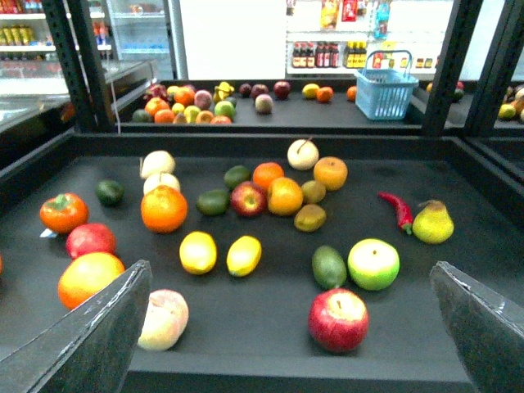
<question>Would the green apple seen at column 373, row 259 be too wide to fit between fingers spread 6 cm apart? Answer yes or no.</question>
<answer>Yes</answer>
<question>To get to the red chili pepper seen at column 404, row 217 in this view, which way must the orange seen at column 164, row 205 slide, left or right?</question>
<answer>Right</answer>
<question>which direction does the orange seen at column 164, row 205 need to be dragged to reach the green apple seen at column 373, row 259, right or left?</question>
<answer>Right</answer>
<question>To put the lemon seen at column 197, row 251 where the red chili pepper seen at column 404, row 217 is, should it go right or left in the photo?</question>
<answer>Right</answer>
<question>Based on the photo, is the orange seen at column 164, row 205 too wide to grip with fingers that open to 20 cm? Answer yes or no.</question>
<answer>No</answer>
